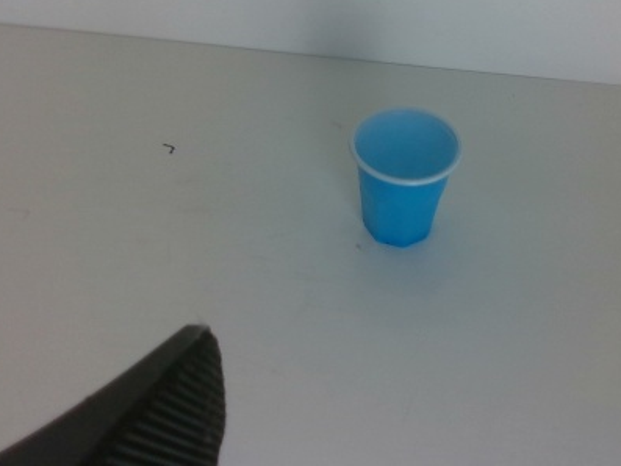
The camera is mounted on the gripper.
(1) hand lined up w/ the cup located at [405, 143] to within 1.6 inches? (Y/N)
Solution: N.
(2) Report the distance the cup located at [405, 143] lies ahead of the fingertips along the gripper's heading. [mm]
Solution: 347
